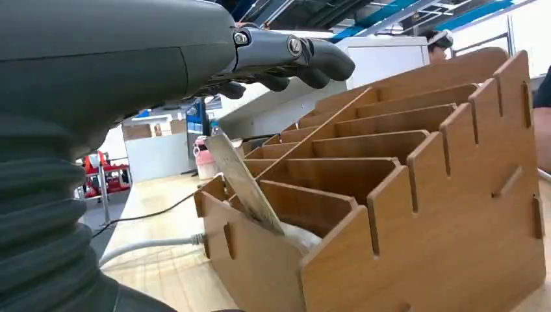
For this image, is the spot at column 445, row 253 less than 8 inches away from the camera? (Y/N)
Y
Camera distance of the spot at column 423, row 150?
Roughly 4.0 inches from the viewpoint.
What depth would a depth sensor at the camera report for the spot at column 474, row 190?
Roughly 4.7 inches.
